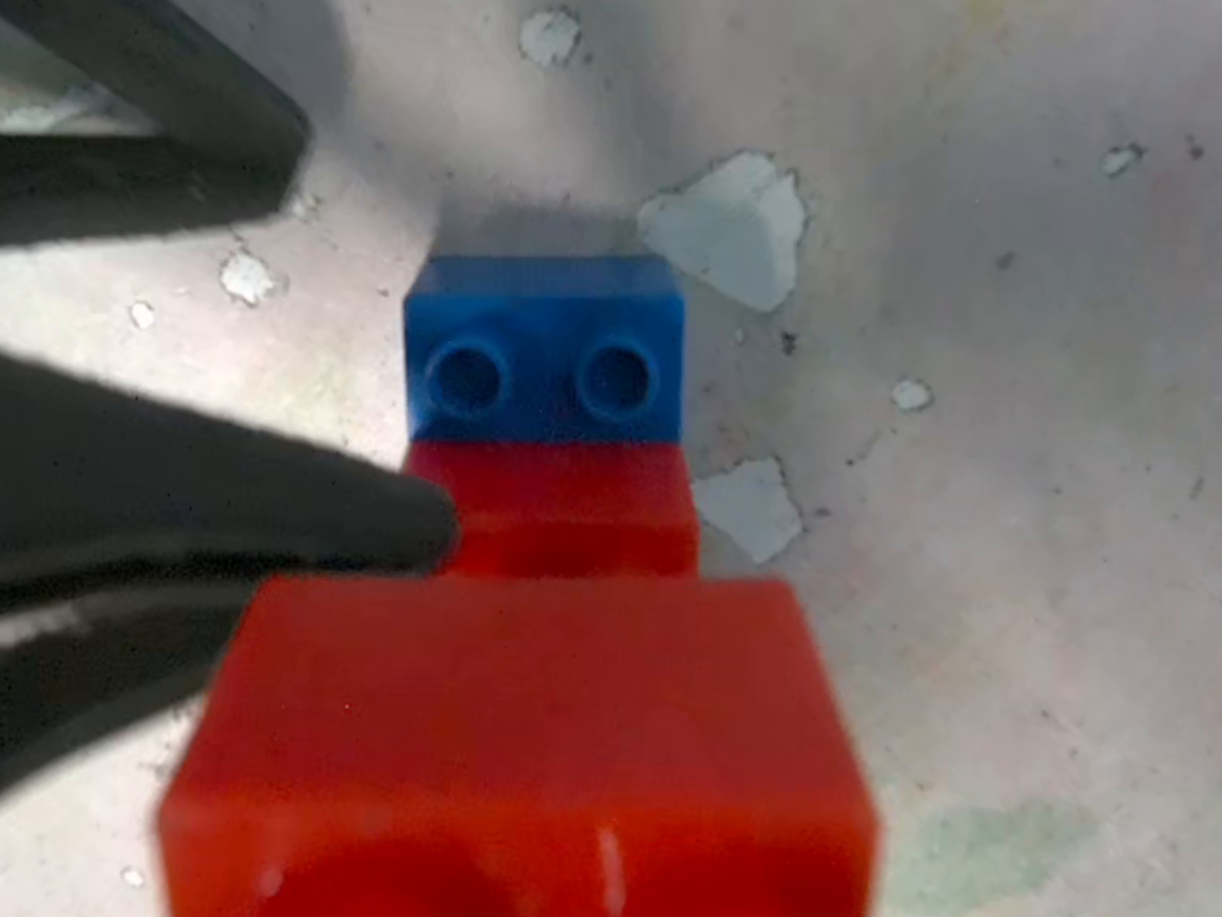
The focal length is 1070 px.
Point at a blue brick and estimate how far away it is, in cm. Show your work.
Position in the image: (541, 347)
Edge pixels: (403, 349), (683, 349)
Size in the image = 683 - 403 = 280 px
Real size ≈ 3.2 cm
Distance from the camera = focal length × real size / size in the image = 1070 × 3.2 / 280 = 12.2 cm
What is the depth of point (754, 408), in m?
0.140
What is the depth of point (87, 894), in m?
0.168
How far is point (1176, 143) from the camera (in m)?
0.128
